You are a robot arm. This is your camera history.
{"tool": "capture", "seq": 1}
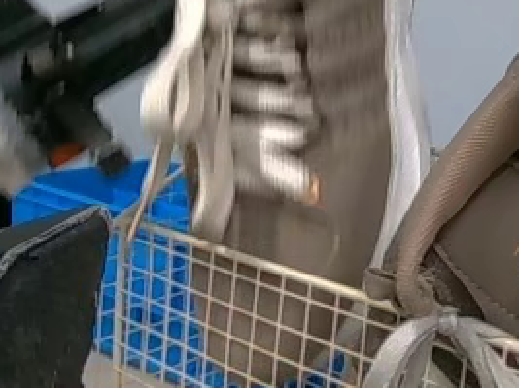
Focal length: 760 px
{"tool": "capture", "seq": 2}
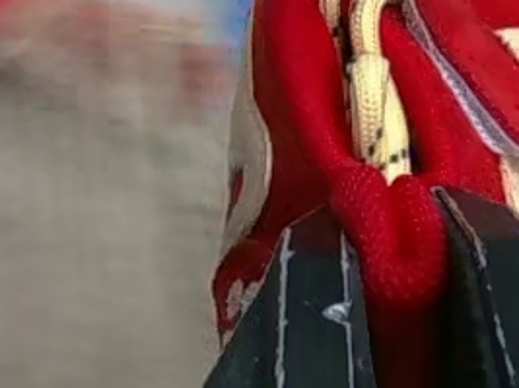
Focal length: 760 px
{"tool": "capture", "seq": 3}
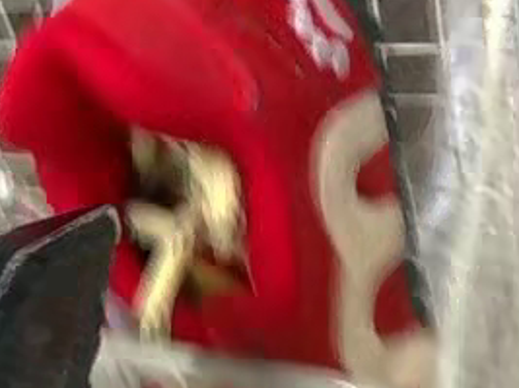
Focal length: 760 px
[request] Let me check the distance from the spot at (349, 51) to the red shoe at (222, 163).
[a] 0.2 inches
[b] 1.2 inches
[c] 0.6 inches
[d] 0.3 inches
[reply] b
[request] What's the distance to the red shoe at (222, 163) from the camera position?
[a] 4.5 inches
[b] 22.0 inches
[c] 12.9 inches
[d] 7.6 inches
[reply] a
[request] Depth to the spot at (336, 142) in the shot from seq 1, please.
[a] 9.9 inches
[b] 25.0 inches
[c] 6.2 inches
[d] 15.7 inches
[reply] a
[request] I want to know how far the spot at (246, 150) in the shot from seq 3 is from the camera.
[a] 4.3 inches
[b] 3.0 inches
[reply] a
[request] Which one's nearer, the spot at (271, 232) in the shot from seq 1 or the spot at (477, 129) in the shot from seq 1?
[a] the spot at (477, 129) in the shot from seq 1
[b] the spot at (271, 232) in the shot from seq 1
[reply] a
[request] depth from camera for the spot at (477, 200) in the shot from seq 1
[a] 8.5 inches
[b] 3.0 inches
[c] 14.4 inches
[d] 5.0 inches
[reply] a
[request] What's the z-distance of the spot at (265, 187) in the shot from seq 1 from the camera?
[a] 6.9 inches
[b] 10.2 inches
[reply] b
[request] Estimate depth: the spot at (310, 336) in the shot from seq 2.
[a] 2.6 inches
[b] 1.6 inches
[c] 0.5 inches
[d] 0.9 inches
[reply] a
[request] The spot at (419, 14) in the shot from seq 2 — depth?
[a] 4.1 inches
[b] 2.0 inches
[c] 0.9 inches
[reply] a
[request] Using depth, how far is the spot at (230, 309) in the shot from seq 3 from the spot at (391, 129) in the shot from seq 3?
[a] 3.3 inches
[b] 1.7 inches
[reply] b
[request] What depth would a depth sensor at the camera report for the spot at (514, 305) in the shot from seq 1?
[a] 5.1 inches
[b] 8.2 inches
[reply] b
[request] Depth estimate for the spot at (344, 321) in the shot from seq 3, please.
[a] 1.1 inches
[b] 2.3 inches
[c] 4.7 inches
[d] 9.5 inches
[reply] c
